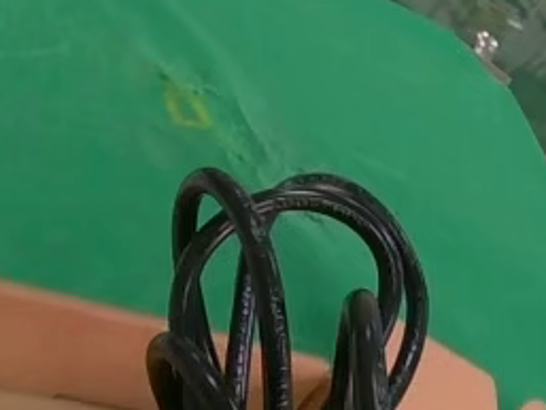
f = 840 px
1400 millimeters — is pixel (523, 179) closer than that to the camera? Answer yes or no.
Yes.

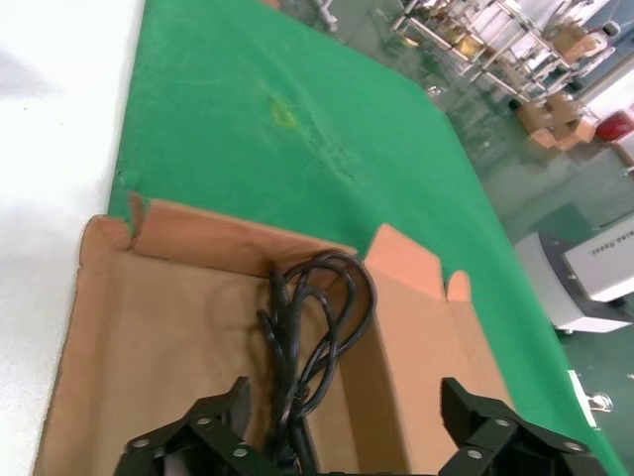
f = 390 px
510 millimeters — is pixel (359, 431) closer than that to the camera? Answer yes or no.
Yes.

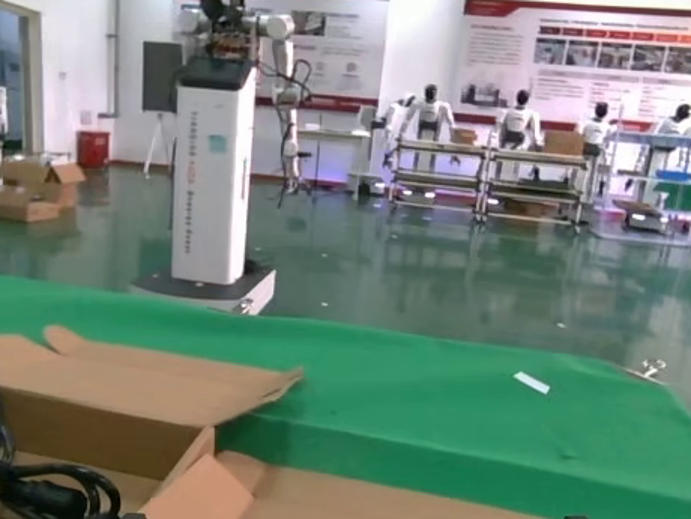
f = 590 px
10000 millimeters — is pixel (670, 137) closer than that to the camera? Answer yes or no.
Yes.

